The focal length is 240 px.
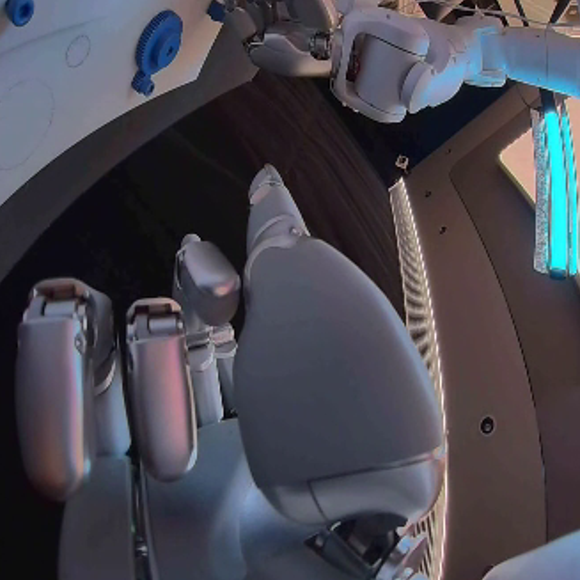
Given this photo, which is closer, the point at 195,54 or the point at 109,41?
the point at 109,41

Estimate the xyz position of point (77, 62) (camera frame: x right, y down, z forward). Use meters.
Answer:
(-0.161, -0.142, 0.103)

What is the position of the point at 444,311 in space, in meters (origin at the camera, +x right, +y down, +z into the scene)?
(1.142, 0.134, 1.583)

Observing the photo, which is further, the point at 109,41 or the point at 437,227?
the point at 437,227

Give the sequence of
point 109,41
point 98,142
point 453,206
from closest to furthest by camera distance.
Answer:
point 109,41 < point 98,142 < point 453,206

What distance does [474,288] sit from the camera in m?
1.476

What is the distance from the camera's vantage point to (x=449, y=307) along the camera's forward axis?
1563mm

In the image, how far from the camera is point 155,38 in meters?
0.155

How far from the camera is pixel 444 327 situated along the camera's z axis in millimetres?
1521

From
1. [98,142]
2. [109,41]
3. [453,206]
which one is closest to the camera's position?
[109,41]

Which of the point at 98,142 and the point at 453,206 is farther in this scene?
the point at 453,206

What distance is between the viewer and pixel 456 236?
1781 mm

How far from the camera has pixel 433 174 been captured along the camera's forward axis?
233.9cm

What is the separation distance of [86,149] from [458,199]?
2.605 metres

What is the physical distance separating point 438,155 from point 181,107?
118.45 inches

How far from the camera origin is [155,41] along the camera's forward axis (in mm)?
158

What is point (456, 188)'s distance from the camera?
6.574ft

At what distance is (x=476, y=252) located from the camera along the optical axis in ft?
5.175

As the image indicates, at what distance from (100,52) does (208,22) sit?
0.582ft

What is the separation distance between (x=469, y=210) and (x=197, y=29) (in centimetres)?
235.4

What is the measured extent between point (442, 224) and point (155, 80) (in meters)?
2.364

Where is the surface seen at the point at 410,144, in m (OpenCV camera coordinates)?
(1.479, -1.361, 2.485)

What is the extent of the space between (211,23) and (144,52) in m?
0.141
